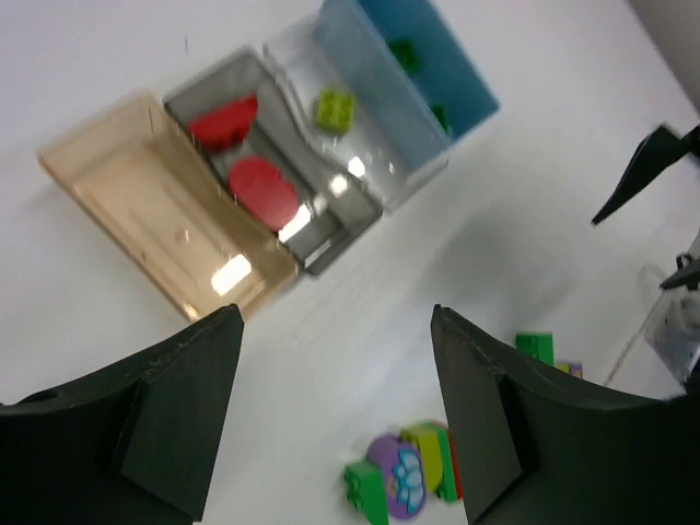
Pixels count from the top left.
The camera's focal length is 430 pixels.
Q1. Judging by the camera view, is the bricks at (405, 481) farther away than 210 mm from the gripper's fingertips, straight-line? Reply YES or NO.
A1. YES

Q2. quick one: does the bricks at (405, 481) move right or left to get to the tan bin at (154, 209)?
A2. left

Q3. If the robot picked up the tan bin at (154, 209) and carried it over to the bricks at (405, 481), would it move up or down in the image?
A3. down

